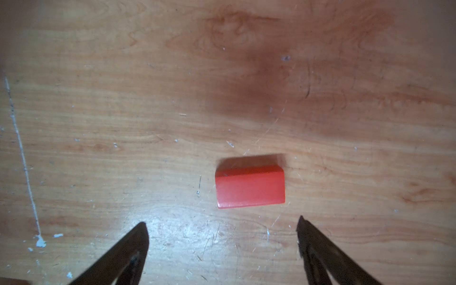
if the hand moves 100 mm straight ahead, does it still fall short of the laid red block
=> No.
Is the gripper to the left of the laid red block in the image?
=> Yes.
